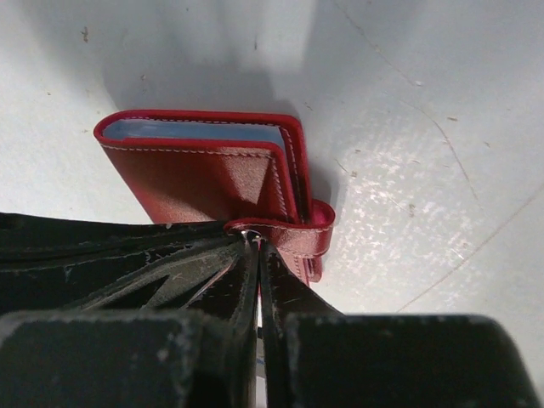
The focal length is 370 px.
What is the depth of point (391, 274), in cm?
17.2
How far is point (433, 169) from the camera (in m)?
0.12
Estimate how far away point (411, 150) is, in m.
0.11
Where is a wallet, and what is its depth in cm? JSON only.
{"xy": [211, 166], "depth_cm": 12.6}
